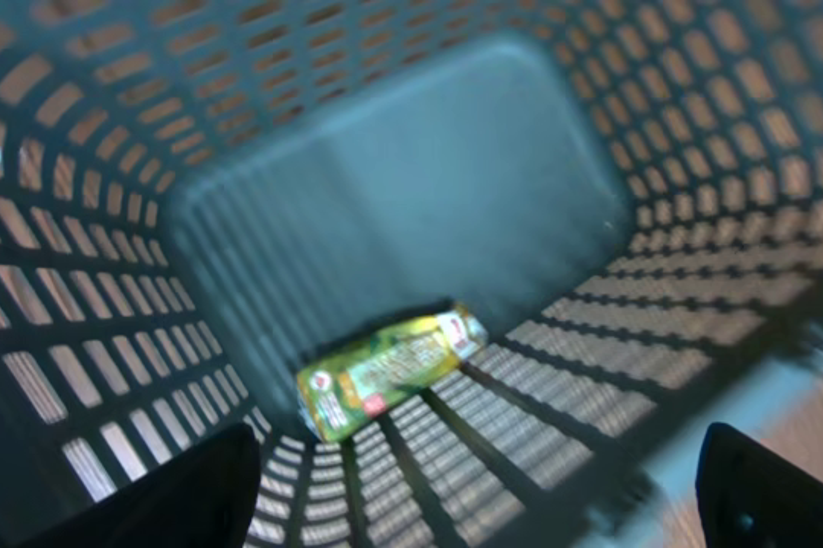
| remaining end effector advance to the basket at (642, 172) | 0.351 meters |
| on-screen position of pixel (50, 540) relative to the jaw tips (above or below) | below |
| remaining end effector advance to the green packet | 0.199 meters |
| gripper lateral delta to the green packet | 0.077 meters left |
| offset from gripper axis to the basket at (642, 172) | 0.148 meters right, 0.035 meters down |
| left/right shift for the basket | 0.148 meters right |
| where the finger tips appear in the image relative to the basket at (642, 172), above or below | below |
